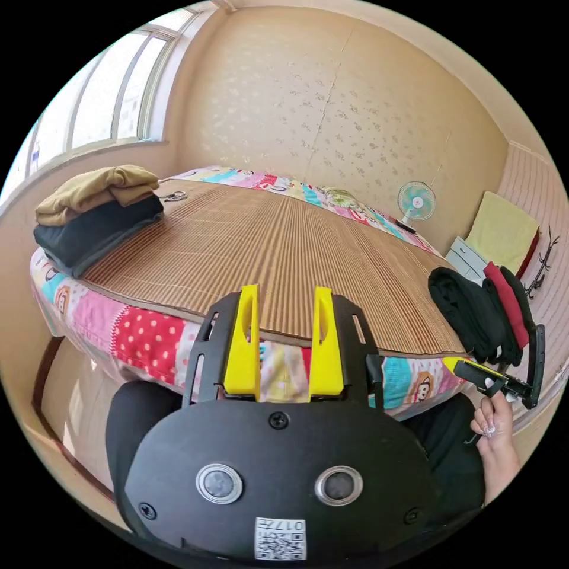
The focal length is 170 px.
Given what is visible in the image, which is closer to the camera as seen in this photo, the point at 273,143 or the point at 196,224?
the point at 196,224

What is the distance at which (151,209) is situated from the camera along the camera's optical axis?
1.128 ft

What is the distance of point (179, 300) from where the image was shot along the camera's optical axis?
0.213 meters

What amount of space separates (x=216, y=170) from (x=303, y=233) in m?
1.231

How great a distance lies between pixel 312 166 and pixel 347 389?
69.63 inches

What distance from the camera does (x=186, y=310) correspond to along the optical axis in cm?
20.0

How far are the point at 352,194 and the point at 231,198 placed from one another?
1.360m

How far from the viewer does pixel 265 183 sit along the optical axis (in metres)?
1.065

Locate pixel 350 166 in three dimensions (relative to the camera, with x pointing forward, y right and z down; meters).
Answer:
(1.279, 0.615, -1.196)

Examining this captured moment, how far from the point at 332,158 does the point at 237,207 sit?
1.325 meters

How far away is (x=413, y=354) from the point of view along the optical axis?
0.800 ft

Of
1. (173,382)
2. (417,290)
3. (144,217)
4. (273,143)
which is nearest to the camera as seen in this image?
(173,382)

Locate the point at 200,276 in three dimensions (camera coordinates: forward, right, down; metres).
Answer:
(0.263, -0.147, -0.024)

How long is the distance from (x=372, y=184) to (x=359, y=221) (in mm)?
898

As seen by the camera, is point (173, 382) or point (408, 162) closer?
point (173, 382)

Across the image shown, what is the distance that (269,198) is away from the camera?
29.06 inches

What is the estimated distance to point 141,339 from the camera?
0.527 ft

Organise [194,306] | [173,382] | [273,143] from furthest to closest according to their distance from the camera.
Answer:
[273,143], [194,306], [173,382]

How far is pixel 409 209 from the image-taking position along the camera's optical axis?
4.072 ft

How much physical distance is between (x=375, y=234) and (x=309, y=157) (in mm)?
1102

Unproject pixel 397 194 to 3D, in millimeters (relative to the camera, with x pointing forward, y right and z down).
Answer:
(1374, 1181, -1027)

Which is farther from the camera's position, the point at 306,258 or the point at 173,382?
the point at 306,258

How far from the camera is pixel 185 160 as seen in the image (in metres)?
1.256
